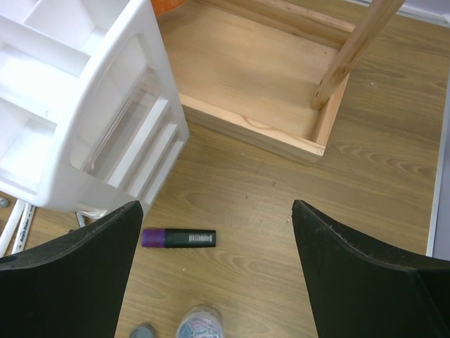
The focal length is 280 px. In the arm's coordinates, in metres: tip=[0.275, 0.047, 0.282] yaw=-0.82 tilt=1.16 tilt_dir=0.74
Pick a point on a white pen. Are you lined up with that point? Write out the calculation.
White pen: pixel (29, 211)
Going straight down, the gripper lands at: (220, 235)
Error right in the picture ≈ -0.281 m
Error up in the picture ≈ 0.036 m
Picture right, in the arm's axes = (cos(yaw), sin(yaw)) = (cos(-0.82), sin(-0.82)) = (0.682, -0.731)
Picture up, in the arm's axes = (-sin(yaw), cos(yaw)) = (0.731, 0.682)
Move = error right · picture right + error up · picture up = -0.281 · (0.682, -0.731) + 0.036 · (0.731, 0.682) = (-0.165, 0.230) m
Goal = tip + move = (0.275, 0.047) + (-0.165, 0.230) = (0.110, 0.277) m
Length of the move = √((-0.165)² + 0.230²) = 0.283 m
Lined up (within 0.02 m)? 0.283 ≥ 0.02, so no
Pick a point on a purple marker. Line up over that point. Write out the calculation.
Purple marker: pixel (155, 237)
Going straight down, the gripper lands at: (220, 235)
Error right in the picture ≈ -0.091 m
Error up in the picture ≈ -0.004 m
Picture right, in the arm's axes = (cos(yaw), sin(yaw)) = (cos(-0.82), sin(-0.82)) = (0.682, -0.731)
Picture up, in the arm's axes = (-sin(yaw), cos(yaw)) = (0.731, 0.682)
Move = error right · picture right + error up · picture up = -0.091 · (0.682, -0.731) + (-0.004) · (0.731, 0.682) = (-0.065, 0.064) m
Goal = tip + move = (0.275, 0.047) + (-0.065, 0.064) = (0.210, 0.111) m
Length of the move = √((-0.065)² + 0.064²) = 0.091 m
Lined up already (within 0.02 m)? 0.091 ≥ 0.02, so no
